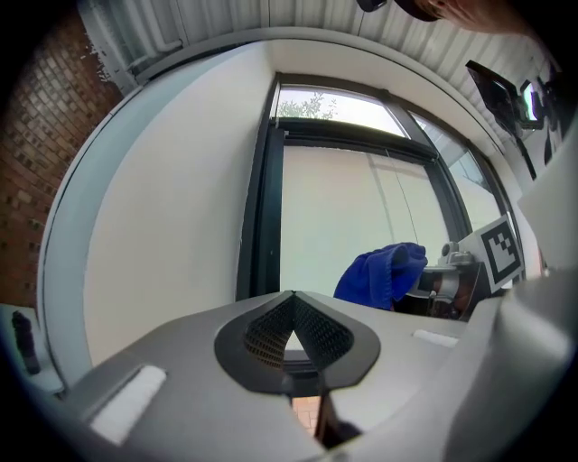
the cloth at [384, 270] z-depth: 4.2 in.
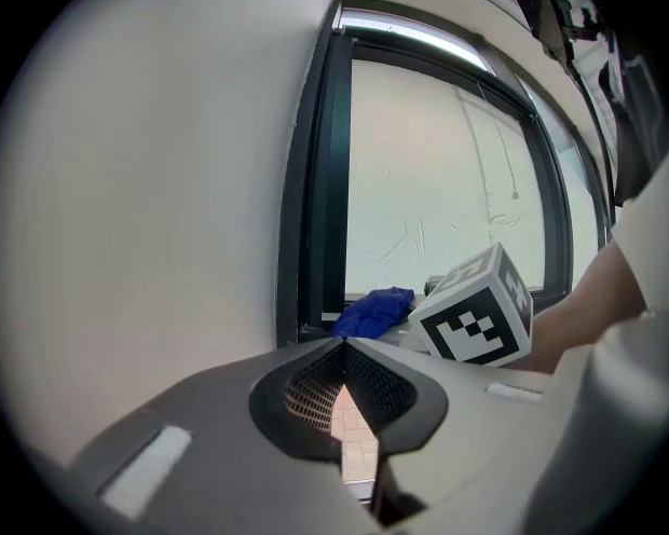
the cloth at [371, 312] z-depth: 7.2 in.
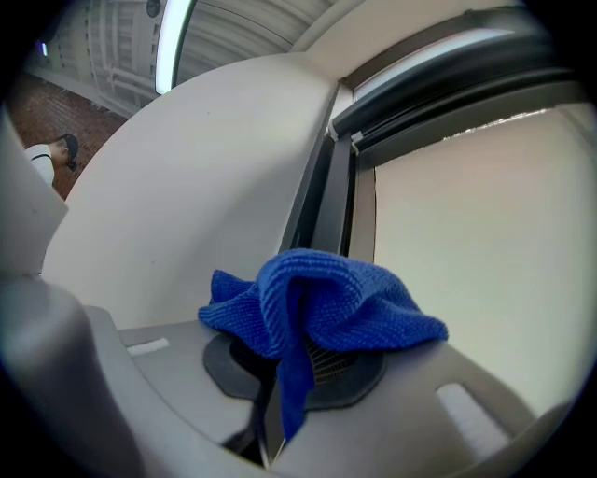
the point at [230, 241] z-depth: 6.2 in.
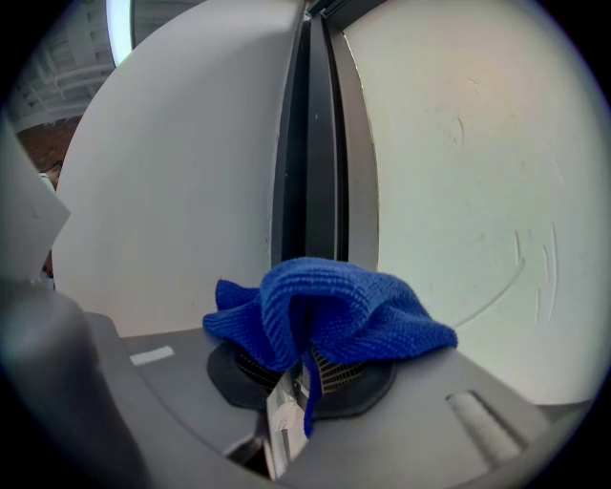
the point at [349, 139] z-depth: 4.6 in.
